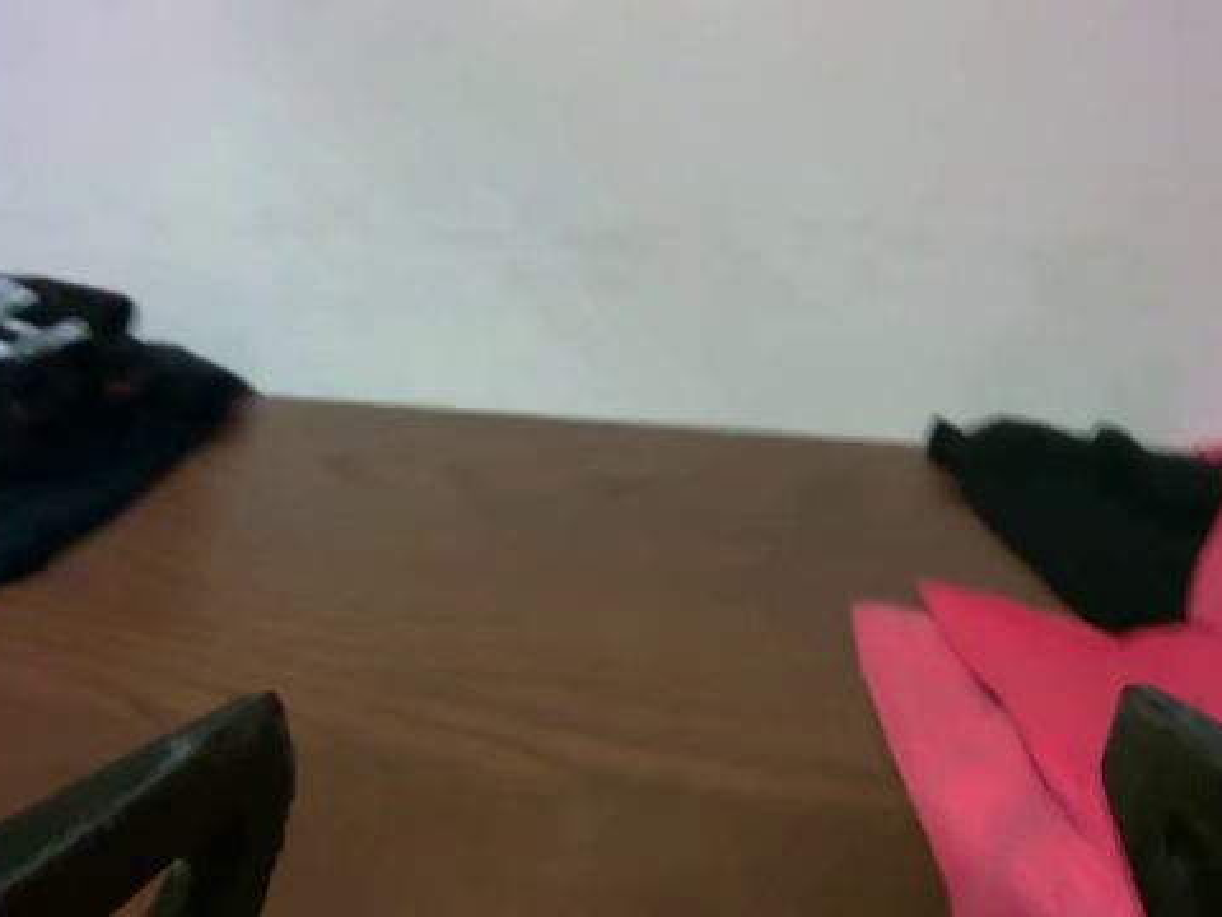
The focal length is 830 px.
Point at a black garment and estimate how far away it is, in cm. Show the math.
Location: (1093, 505)
Edge pixels: (961, 486), (1198, 555)
Size in the image = √((1198 − 961)² + (555 − 486)²) = 247 px
Real size ≈ 14.1 cm
Distance from the camera = focal length × real size ÷ size in the image = 830 × 14.1 ÷ 247 = 47.4 cm
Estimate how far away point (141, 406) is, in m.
0.552
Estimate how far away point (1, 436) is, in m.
0.462
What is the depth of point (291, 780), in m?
0.098
